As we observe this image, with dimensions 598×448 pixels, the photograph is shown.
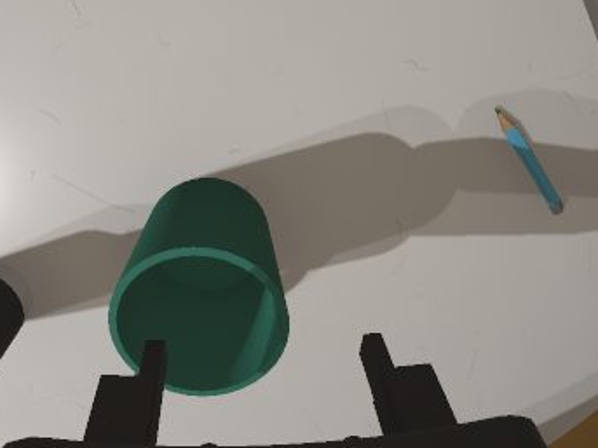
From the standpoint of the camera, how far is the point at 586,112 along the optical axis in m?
0.228

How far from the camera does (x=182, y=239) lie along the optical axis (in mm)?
137

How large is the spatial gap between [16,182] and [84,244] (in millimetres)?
52

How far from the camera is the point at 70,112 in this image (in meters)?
0.185

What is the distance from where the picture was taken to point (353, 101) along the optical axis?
207 mm

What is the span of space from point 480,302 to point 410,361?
0.062 meters

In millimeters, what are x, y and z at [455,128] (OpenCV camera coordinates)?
(86, -52, 220)

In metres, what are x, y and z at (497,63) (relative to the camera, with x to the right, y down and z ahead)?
(0.112, -0.089, 0.210)

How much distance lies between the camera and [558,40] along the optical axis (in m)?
0.209

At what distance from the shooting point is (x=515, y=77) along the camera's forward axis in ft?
0.701

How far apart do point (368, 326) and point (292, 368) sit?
0.056 metres

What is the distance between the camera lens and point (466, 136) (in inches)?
8.76

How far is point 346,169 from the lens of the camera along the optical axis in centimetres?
21.9
